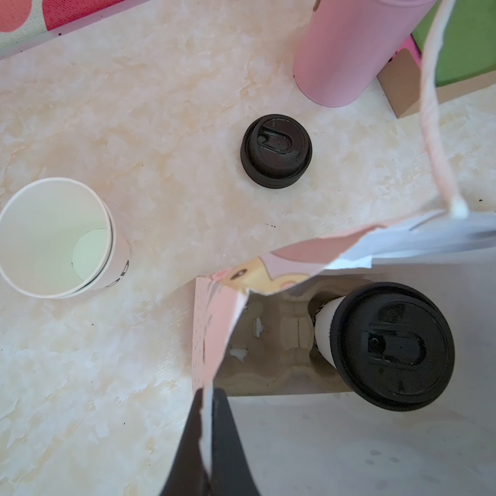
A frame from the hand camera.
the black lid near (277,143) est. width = 88 mm
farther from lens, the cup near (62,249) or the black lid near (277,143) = The black lid
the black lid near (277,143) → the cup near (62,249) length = 272 mm
